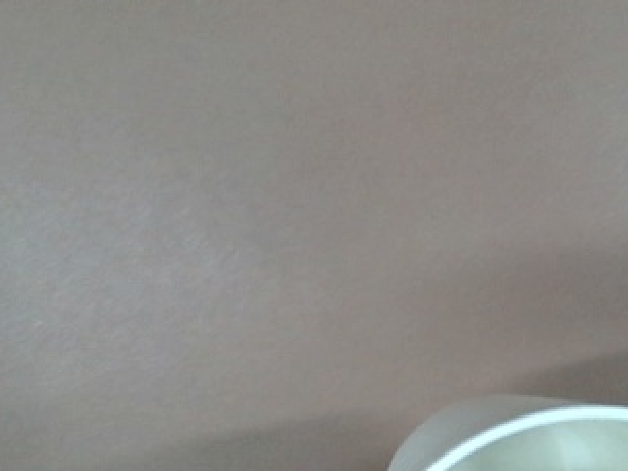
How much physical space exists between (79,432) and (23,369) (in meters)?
0.028

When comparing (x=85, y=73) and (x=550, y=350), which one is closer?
(x=550, y=350)

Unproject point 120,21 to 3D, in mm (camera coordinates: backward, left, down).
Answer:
(-280, 64, -71)

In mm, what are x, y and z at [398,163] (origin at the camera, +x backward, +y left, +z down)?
(-269, -29, -24)

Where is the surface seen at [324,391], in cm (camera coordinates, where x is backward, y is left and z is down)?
(-26.7, -0.4, 5.3)

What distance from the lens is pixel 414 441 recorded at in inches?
7.76

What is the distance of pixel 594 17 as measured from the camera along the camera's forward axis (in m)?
0.265

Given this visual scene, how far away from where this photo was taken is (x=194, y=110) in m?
0.276

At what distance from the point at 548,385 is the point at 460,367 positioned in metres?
0.031

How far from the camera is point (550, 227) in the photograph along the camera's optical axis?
26.3 centimetres

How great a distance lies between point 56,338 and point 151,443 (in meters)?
0.047

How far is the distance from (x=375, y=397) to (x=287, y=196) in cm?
7.4

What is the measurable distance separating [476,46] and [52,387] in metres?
0.183

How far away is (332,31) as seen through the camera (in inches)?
10.76

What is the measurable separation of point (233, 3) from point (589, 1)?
0.394 feet

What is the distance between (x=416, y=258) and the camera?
0.267 meters

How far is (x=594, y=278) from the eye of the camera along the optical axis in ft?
0.854

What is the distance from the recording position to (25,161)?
28.1 cm

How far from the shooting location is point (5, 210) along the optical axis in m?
0.281
